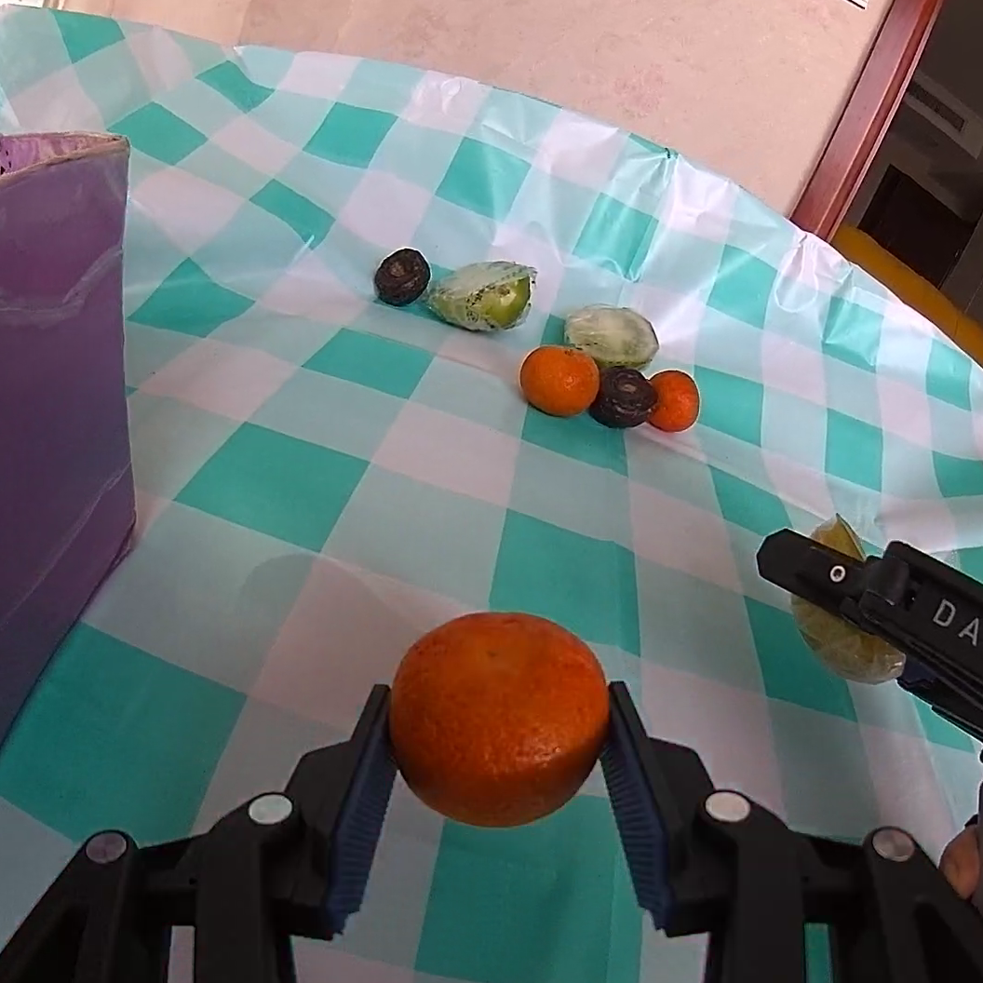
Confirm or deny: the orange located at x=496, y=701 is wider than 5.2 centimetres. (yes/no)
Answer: no
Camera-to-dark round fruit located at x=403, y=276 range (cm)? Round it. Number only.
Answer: 34
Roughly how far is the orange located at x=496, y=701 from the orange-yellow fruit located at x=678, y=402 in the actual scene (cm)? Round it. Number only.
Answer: 27
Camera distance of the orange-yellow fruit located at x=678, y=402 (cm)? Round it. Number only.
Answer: 32
